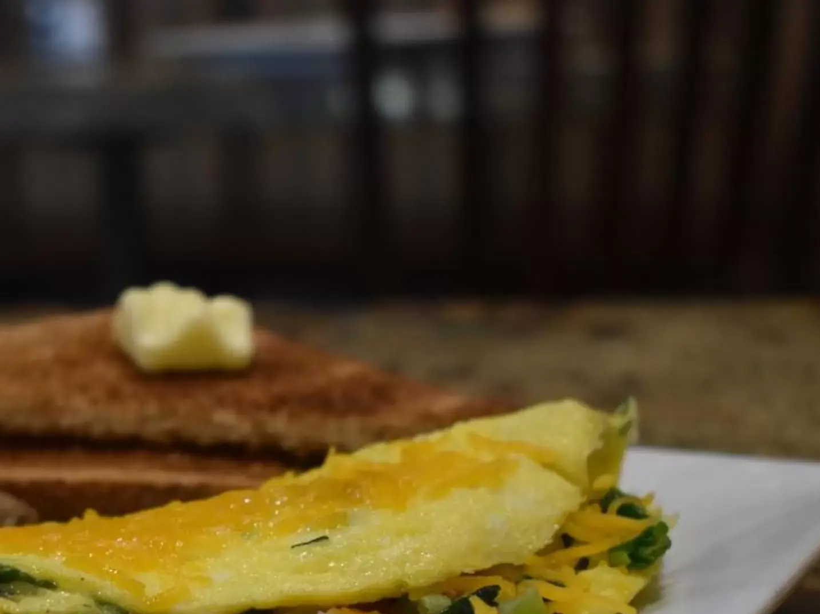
Input: Need to know how long the pat of butter at (183, 329) is before moving on. I need it in cm. Format: JSON
Output: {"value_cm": 3.2}
Input: Need depth of the pat of butter at (183, 329) from the camera. I need it in cm. Format: JSON
Output: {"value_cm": 52.5}
Input: distance from camera to the slice of toast at (139, 403), in cm? Format: JSON
Output: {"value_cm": 52.0}
